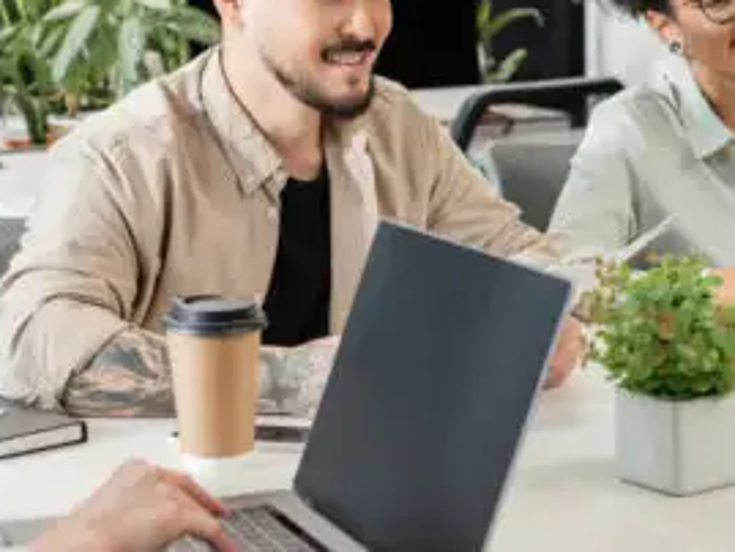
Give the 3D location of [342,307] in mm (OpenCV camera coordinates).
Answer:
(-30, 38, 2360)

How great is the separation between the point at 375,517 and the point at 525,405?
22 cm

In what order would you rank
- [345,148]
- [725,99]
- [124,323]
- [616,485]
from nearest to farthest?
1. [616,485]
2. [124,323]
3. [345,148]
4. [725,99]

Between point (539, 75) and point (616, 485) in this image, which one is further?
point (539, 75)

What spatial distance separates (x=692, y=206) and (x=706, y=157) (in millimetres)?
82

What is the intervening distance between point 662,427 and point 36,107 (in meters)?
2.28

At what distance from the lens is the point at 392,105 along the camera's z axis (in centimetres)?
257

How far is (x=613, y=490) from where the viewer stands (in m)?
1.64

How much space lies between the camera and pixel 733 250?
9.23 feet

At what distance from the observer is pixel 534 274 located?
4.44ft

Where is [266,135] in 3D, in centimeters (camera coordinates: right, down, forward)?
(-12, -17, 237)

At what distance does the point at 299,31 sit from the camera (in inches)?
92.7

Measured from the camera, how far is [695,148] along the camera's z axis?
285cm

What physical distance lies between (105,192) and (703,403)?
862mm

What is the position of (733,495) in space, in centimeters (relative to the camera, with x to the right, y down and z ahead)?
(31, 18, 163)

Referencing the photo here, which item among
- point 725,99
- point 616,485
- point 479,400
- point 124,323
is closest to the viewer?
point 479,400

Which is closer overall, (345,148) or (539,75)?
(345,148)

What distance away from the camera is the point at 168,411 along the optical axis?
1.91 metres

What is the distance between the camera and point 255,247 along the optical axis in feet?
7.62

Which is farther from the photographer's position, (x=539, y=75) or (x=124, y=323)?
(x=539, y=75)

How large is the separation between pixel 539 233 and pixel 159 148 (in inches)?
26.7

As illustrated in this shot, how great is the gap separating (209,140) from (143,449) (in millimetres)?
641

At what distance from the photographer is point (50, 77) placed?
144 inches
